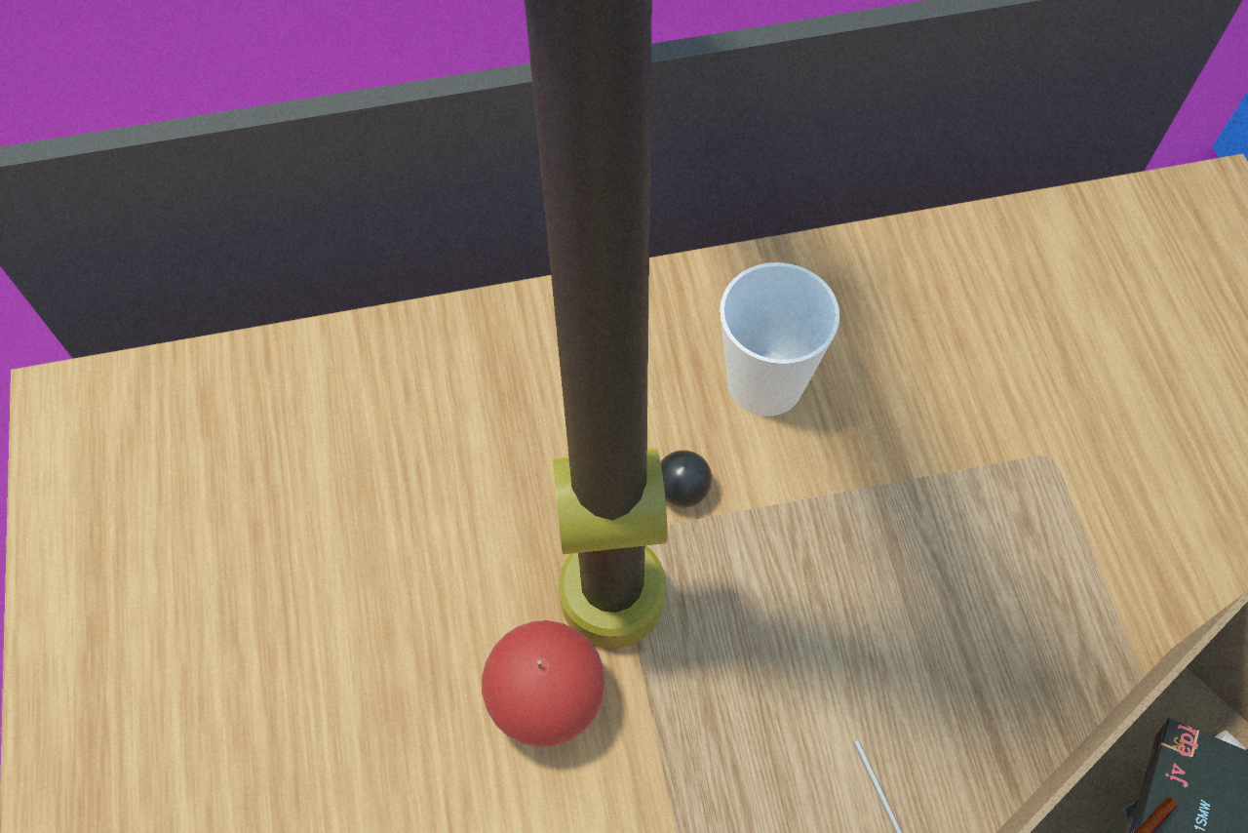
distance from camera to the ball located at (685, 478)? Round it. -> 35 inches
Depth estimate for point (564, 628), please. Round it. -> 32 inches
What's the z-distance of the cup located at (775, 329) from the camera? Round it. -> 38 inches
